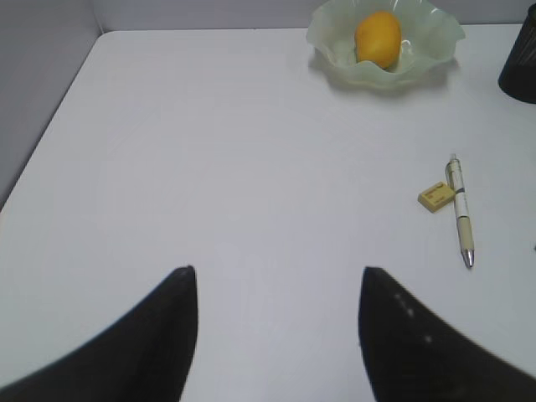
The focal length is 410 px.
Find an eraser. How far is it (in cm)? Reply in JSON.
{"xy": [440, 194], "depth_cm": 43.0}
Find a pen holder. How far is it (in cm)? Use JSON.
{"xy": [517, 75], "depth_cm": 53.0}
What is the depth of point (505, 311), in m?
0.36
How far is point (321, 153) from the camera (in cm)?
49.2
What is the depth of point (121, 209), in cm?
44.6
